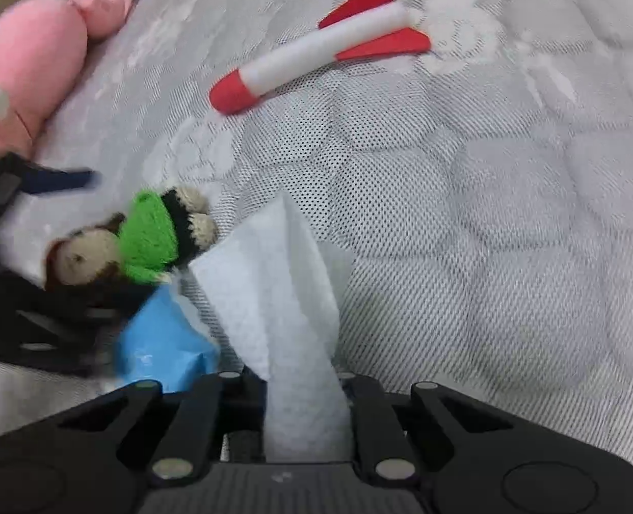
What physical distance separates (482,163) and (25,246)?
1.646 feet

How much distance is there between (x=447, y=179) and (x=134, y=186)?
0.266m

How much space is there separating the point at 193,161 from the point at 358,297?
181 mm

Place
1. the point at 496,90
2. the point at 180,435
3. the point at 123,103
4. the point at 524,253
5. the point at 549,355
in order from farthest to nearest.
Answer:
the point at 123,103 → the point at 496,90 → the point at 524,253 → the point at 549,355 → the point at 180,435

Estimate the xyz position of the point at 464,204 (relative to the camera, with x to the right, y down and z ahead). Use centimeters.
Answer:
(8.1, -2.9, 19.5)

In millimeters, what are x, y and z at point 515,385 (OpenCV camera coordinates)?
(94, 59, 154)

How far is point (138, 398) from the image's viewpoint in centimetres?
7.6

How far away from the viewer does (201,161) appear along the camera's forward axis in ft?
0.945

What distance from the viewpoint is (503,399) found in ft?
0.505

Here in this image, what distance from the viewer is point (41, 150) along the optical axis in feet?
1.551

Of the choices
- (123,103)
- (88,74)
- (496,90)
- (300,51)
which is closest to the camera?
(496,90)

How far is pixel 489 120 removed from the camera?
0.673ft

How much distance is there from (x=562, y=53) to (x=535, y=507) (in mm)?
274

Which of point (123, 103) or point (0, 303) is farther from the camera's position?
point (123, 103)

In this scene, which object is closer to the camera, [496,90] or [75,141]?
[496,90]

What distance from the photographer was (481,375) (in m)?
0.163

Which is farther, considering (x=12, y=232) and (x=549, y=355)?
(x=12, y=232)

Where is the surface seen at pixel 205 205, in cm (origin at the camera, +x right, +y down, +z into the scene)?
(-8.0, -3.8, 26.5)

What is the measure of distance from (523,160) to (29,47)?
2.008 ft

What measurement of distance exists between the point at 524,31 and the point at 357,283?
0.225m

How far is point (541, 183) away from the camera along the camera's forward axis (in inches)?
7.11

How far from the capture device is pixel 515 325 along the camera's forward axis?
0.164m

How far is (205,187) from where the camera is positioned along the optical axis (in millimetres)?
275
